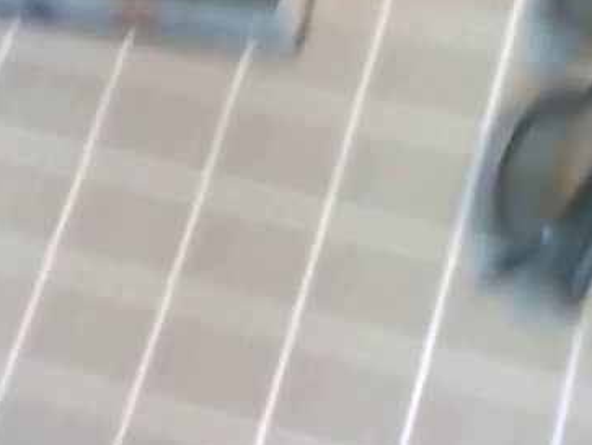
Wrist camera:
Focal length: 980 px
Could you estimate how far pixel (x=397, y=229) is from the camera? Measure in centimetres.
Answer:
35.1 cm
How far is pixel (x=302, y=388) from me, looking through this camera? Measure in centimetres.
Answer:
34.1 cm
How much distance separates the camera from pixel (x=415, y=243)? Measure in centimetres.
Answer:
34.8 cm
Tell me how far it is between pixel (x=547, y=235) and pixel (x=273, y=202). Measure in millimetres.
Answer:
100 mm
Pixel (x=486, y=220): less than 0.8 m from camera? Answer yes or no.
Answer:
yes
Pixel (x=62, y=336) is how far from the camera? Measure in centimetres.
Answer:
36.4 cm
